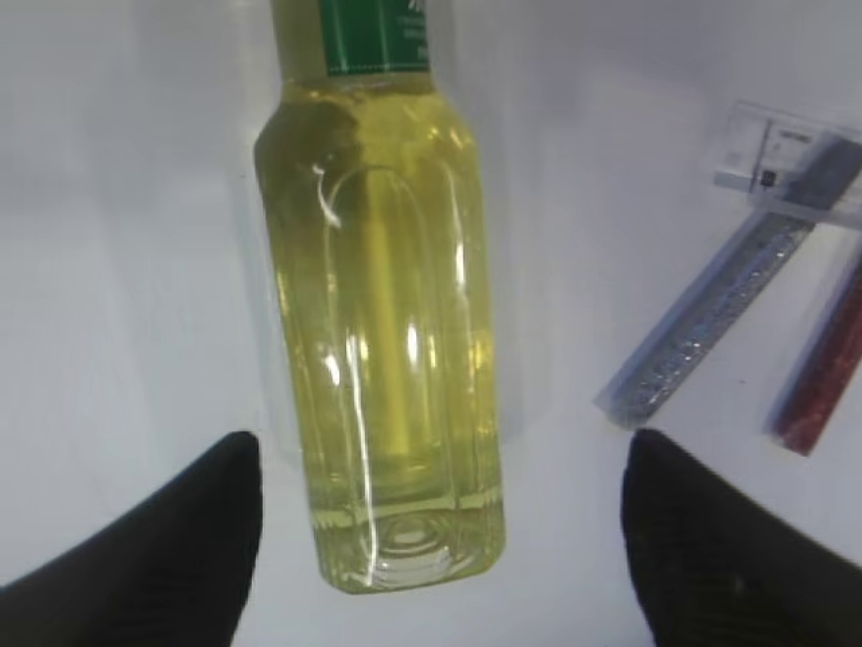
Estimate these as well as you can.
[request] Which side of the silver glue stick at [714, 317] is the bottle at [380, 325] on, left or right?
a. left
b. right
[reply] a
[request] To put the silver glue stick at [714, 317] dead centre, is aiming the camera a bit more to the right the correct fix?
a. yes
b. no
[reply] a
